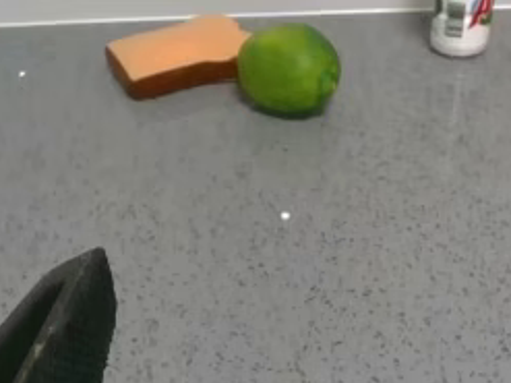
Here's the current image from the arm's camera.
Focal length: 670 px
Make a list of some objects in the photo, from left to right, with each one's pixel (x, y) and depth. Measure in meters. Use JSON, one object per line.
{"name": "orange sponge", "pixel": [199, 50], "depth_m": 0.553}
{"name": "green lime", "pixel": [292, 69], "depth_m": 0.481}

